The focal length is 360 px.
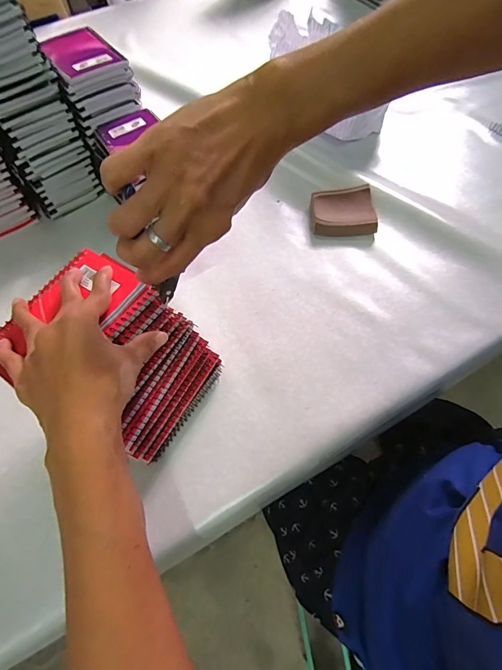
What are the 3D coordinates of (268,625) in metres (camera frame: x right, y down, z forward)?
(0.050, 0.804, 0.987)

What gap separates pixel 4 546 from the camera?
353 mm

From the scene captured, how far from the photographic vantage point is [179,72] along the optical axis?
0.880m

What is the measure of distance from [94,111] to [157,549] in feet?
1.855

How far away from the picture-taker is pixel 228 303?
48.2 centimetres

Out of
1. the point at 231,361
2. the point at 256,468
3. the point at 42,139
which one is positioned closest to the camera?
the point at 256,468

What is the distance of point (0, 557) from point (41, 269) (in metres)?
0.371

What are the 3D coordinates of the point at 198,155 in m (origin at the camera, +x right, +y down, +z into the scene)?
(-0.031, -0.107, 0.213)

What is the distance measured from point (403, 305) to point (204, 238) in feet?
1.050

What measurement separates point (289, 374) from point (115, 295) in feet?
0.697

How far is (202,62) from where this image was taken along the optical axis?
2.912 feet

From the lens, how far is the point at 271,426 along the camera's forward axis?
39.1 cm

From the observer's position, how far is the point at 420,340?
0.431 metres

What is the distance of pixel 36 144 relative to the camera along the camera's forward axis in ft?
1.655

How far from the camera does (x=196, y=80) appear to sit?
863 millimetres

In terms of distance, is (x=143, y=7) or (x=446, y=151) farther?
(x=143, y=7)

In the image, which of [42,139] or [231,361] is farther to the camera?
[42,139]

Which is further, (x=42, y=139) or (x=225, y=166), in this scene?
(x=42, y=139)

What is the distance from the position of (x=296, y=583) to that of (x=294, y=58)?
1.804 feet

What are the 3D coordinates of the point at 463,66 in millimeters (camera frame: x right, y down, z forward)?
(133, -168, 223)

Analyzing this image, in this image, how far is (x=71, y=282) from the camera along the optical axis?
0.311 metres

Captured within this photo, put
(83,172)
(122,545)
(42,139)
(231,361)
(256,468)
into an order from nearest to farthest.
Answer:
(122,545), (256,468), (231,361), (42,139), (83,172)

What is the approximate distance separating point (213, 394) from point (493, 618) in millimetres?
295
